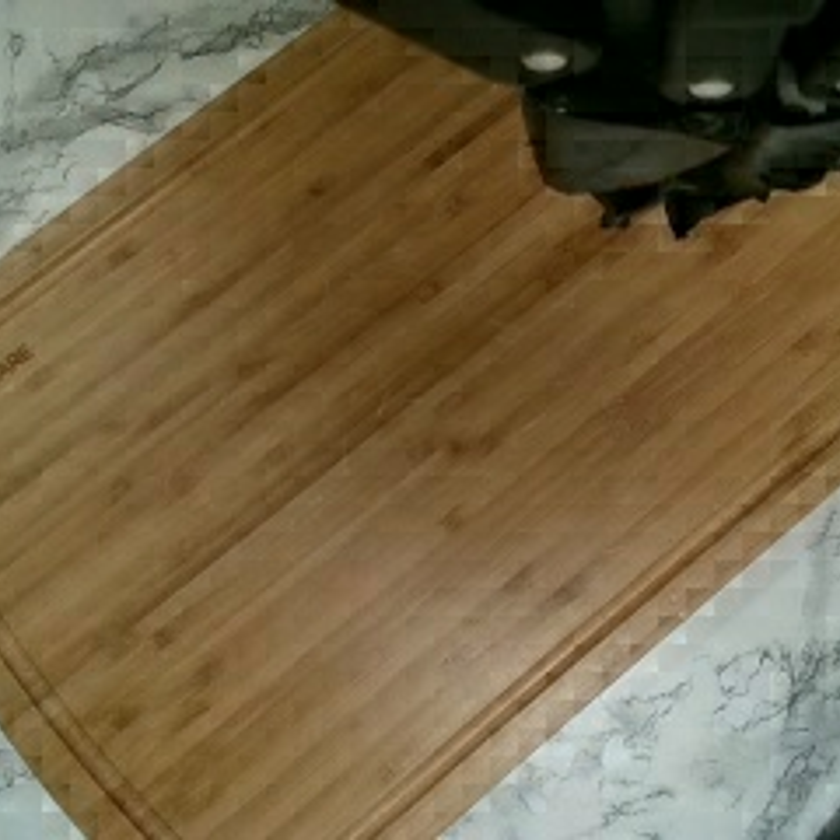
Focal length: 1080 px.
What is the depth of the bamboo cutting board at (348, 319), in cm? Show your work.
Real size ≈ 29.7 cm
Edges: (193, 116), (620, 675)
Apparent size = √((620 − 193)² + (675 − 116)²) = 703 px
Distance = focal length × real size / apparent size = 1080 × 29.7 / 703 = 45.6 cm
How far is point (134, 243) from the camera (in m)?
0.461
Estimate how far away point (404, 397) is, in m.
0.442
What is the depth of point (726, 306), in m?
0.447
